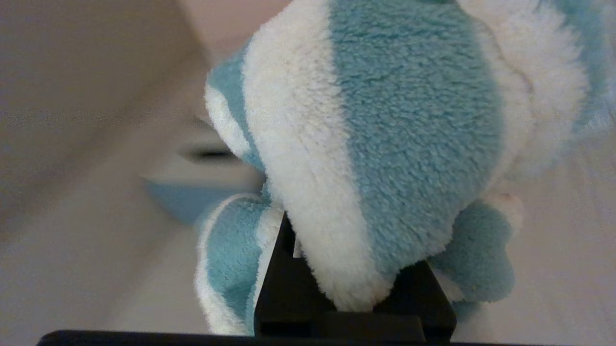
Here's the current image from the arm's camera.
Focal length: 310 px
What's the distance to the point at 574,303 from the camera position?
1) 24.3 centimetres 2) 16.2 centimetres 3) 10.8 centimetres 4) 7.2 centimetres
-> 1
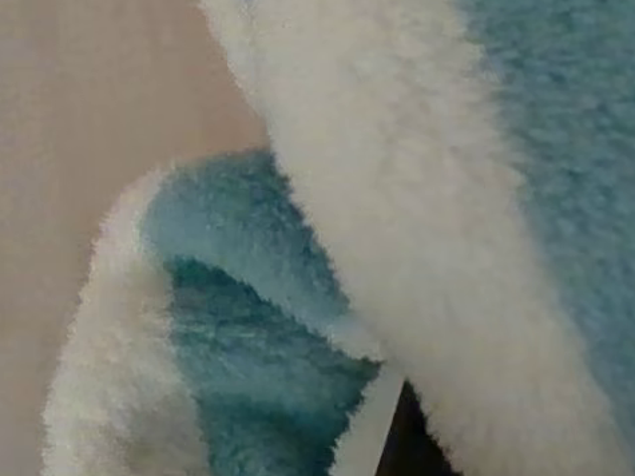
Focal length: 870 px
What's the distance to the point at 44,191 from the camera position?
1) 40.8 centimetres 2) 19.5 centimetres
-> 2
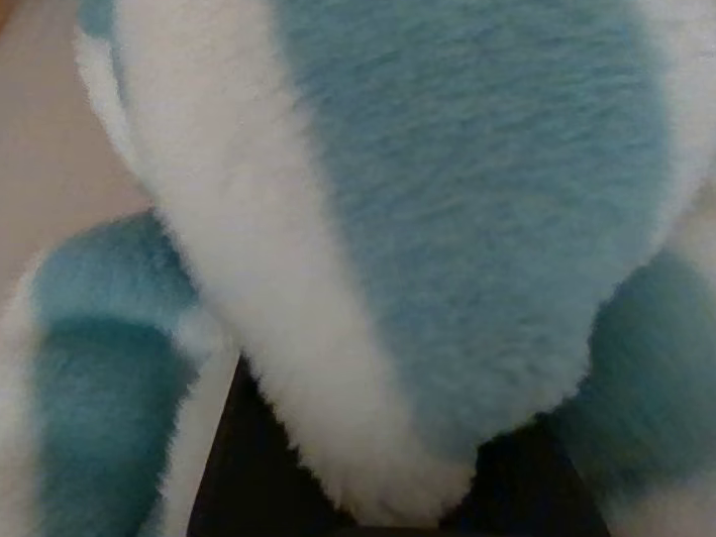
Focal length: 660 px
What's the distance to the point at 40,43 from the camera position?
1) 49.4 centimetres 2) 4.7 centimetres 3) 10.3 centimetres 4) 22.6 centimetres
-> 4
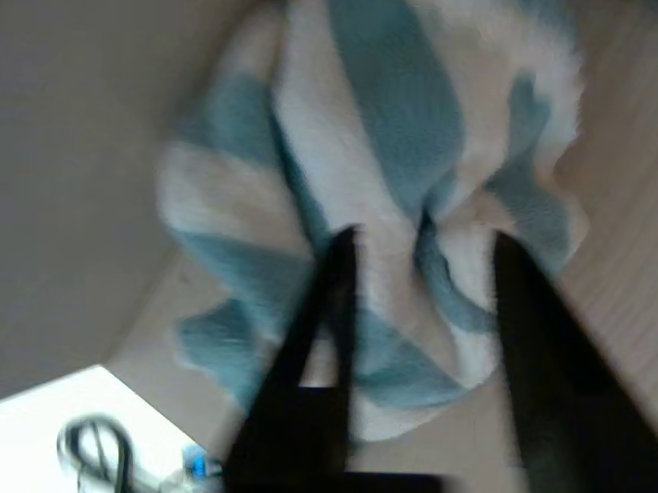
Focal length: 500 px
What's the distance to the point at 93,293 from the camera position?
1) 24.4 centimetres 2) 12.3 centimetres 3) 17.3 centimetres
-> 1
